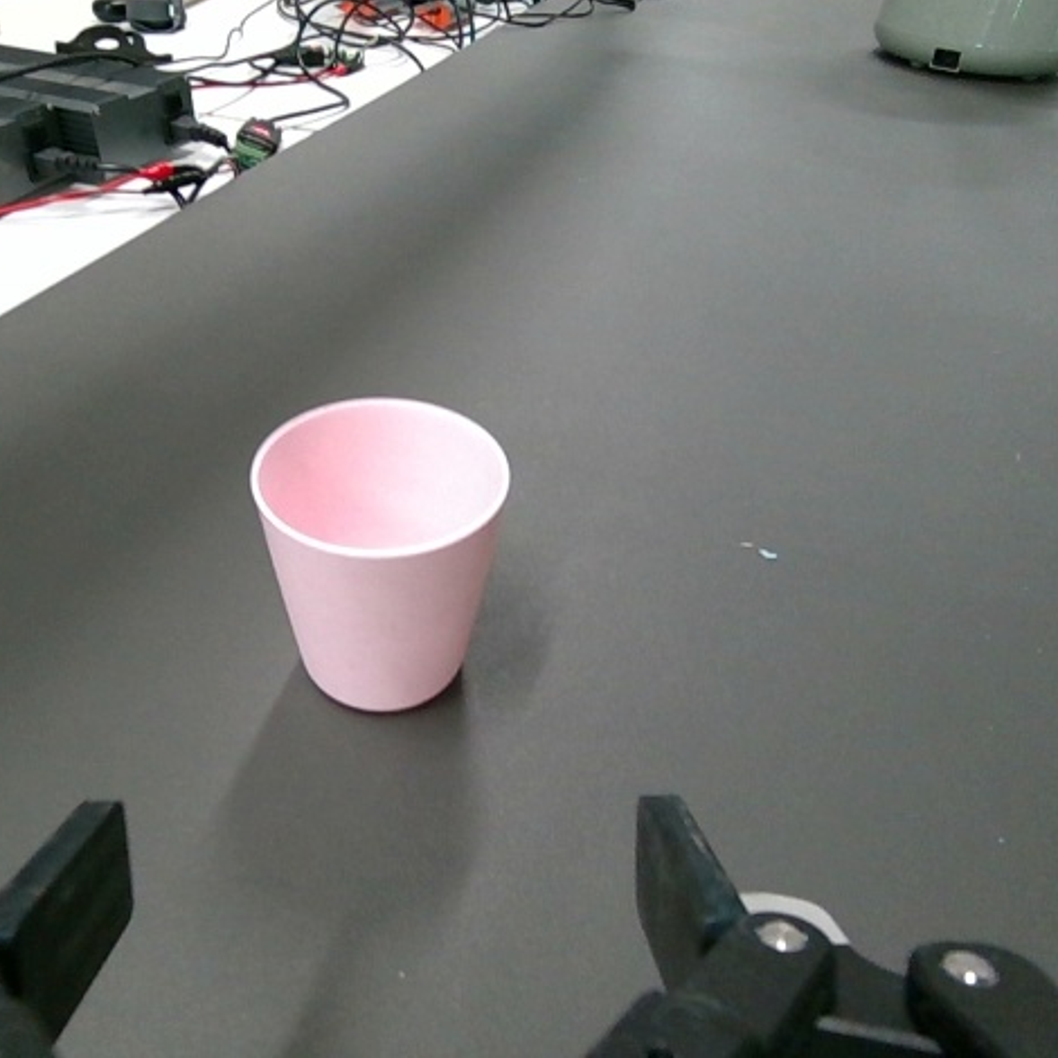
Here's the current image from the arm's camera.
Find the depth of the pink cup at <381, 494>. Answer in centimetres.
~29.6cm
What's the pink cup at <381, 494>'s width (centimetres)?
~6.8cm
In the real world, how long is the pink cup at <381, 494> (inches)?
~3.9in
